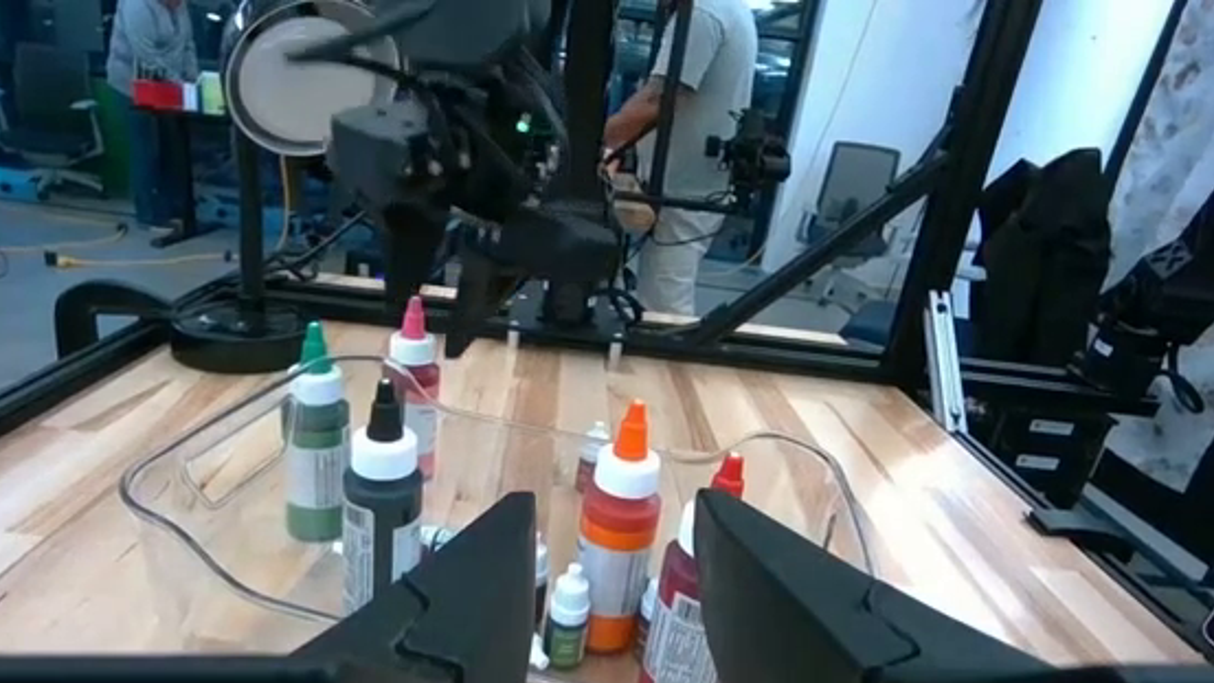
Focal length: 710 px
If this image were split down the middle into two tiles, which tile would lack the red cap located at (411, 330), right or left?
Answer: right
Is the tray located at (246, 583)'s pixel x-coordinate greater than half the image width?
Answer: no
